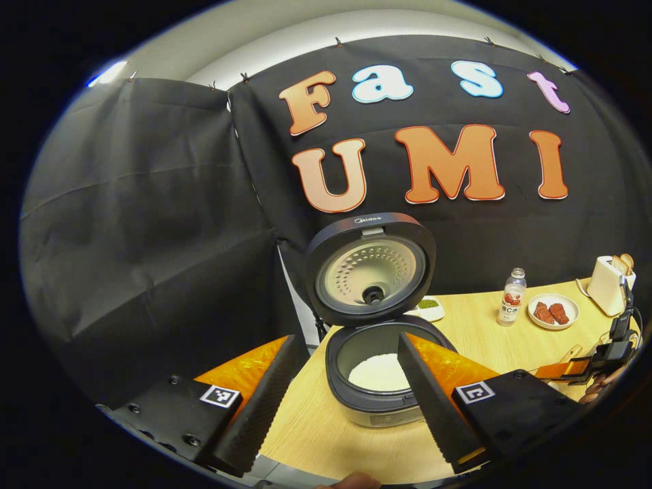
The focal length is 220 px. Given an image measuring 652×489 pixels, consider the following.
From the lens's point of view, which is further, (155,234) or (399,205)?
(399,205)

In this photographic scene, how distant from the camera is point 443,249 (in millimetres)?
687

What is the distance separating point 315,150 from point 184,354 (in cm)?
97.7

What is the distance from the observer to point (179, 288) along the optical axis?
559 mm

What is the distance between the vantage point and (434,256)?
336 mm

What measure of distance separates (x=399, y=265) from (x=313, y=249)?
0.513ft

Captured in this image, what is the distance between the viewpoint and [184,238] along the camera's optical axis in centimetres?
61.8

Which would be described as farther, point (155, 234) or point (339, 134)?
point (339, 134)

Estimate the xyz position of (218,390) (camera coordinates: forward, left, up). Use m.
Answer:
(0.065, 0.048, -0.070)

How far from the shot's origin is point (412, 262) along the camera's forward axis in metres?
0.355

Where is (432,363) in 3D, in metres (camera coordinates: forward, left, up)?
(0.092, -0.057, -0.075)

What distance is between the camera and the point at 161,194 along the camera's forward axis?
21.43 inches

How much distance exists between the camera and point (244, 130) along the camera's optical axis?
2.986 ft

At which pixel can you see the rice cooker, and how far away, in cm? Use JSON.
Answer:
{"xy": [377, 369], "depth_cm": 39.9}

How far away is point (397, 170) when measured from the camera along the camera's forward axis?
26.58 inches

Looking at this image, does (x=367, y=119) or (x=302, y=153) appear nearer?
(x=367, y=119)

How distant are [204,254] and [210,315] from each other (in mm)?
244

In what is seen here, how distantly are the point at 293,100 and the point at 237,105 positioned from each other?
1.262ft
